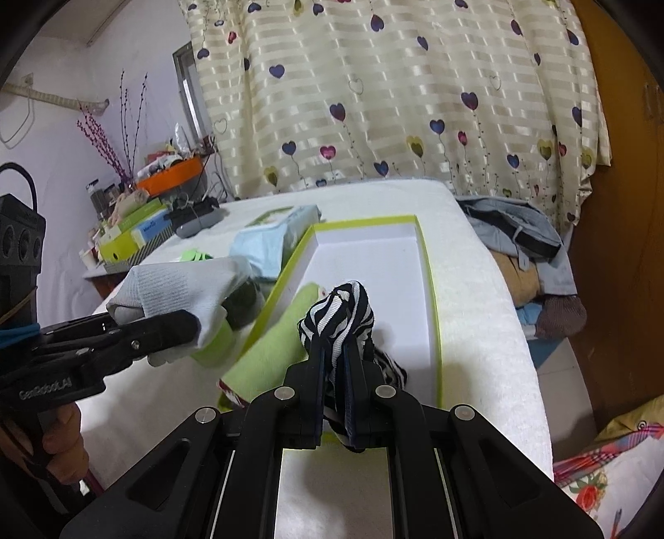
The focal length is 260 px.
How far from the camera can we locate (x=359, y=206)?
0.479 metres

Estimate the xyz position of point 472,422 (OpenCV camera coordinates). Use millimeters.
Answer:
(43, 43, 59)

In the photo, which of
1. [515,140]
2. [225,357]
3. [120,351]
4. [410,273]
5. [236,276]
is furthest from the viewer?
[515,140]

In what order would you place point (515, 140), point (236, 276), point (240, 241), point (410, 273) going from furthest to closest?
point (515, 140) → point (240, 241) → point (410, 273) → point (236, 276)

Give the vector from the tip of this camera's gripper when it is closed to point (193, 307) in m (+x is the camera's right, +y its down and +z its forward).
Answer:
(-0.078, -0.020, 0.000)

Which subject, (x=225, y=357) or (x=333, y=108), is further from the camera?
(x=333, y=108)

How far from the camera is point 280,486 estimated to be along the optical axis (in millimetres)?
128

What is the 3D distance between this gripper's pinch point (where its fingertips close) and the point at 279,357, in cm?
3.6

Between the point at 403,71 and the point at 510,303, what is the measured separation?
699 mm

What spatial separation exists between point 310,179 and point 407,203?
17.32 inches

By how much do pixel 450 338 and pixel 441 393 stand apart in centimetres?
7.5

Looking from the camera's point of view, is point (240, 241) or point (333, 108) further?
point (333, 108)

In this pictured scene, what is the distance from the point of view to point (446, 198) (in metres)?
0.441

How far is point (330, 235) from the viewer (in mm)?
366

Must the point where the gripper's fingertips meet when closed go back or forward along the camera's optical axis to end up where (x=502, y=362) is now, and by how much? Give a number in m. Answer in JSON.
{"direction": "forward", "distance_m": 0.034}

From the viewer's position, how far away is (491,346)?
7.04 inches

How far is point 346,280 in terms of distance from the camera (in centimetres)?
29.6

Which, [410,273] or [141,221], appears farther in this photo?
[141,221]

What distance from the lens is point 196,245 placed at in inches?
20.84

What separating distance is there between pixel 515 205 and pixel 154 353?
799mm

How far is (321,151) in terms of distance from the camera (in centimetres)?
74.5

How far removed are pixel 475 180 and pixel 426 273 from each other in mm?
690

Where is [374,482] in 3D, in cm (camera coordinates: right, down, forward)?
(2.8, 12.9, 12.1)

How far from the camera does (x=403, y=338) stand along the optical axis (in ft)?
0.693

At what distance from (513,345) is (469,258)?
0.448ft

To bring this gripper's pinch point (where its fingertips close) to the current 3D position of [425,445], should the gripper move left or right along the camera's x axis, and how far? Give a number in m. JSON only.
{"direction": "right", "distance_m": 0.024}

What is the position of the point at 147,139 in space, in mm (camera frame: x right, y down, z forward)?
(-842, -642, 823)
